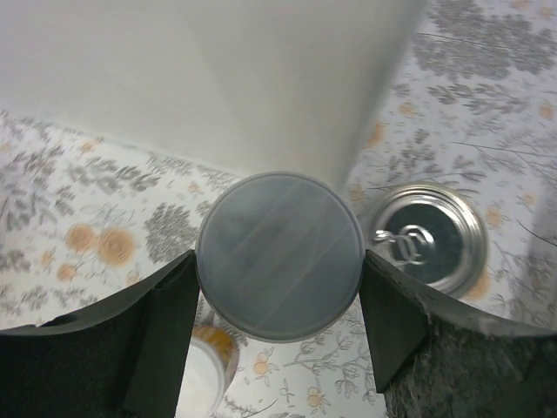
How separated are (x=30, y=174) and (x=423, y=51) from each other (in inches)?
17.95

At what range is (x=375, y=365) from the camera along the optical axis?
0.404 feet

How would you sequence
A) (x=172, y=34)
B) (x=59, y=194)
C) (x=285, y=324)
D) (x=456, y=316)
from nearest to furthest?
(x=456, y=316)
(x=285, y=324)
(x=59, y=194)
(x=172, y=34)

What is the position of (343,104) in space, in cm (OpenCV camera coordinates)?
(6.7, -11.8, 36.8)

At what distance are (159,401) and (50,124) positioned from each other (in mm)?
393

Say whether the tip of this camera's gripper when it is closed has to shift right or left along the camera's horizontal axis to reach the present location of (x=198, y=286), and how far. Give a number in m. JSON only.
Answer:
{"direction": "left", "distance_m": 0.034}

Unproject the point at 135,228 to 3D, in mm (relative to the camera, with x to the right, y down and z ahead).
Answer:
(-153, 16, 356)

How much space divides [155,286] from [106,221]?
0.299 metres

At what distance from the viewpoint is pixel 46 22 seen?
40.4 centimetres

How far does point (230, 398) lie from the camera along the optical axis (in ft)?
1.060

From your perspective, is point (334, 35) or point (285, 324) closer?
point (285, 324)

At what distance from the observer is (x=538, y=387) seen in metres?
0.049

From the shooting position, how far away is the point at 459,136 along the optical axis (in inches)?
13.99

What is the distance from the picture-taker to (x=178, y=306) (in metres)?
0.116

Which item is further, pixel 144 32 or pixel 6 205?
pixel 144 32

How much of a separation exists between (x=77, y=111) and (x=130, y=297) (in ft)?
1.219

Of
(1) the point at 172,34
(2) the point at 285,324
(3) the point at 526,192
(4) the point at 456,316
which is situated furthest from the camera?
(1) the point at 172,34

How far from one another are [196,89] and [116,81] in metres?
0.094

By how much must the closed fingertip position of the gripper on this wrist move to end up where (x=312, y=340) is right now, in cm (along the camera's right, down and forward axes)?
(3.0, 10.5, 17.9)

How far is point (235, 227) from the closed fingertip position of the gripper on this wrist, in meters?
0.025

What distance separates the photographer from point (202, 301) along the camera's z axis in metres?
0.340

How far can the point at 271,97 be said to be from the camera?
14.69 inches

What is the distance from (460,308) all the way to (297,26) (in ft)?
1.266

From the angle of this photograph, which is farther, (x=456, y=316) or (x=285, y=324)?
(x=285, y=324)

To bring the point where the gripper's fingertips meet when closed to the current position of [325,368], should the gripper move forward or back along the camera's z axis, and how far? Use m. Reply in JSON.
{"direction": "forward", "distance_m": 0.174}

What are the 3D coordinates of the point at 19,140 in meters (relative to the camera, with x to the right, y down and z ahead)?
(-0.296, -0.082, 0.380)

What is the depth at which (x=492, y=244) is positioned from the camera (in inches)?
13.19
